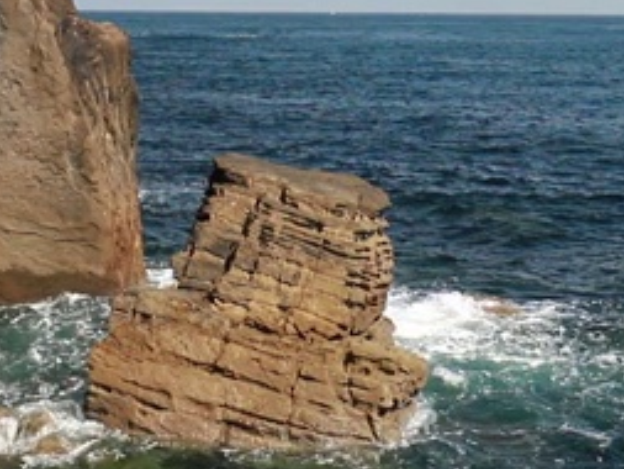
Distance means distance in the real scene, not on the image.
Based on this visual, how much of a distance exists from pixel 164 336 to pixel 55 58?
24.4 ft

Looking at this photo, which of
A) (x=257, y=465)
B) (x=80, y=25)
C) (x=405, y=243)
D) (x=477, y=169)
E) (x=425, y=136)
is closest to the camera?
(x=257, y=465)

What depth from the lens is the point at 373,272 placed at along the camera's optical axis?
19.9 m

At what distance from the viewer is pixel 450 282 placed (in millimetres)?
30483

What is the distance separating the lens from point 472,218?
3864cm

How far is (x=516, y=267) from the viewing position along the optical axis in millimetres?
32380

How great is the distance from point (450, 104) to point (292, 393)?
5730 centimetres

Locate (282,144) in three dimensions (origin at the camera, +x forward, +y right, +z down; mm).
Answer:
(55307, -1325, -3998)

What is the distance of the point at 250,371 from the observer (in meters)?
19.1

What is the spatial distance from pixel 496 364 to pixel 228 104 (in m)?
49.8

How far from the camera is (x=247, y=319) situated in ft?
63.9

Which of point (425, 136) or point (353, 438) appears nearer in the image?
point (353, 438)

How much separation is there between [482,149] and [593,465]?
35335 mm

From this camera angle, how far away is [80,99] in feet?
80.1

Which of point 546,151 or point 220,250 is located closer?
point 220,250

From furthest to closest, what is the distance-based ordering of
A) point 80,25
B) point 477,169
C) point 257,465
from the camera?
point 477,169 > point 80,25 > point 257,465

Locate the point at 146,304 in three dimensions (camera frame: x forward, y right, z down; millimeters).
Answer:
(19387, -2570, 1088)

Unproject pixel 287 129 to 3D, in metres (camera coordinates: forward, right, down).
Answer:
(60.80, -1.22, -5.12)

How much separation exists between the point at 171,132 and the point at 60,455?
40.9 metres

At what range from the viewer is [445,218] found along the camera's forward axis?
38564mm

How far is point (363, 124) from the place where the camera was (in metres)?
63.4

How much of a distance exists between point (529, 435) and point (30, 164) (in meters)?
10.8

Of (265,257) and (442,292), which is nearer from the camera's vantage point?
(265,257)
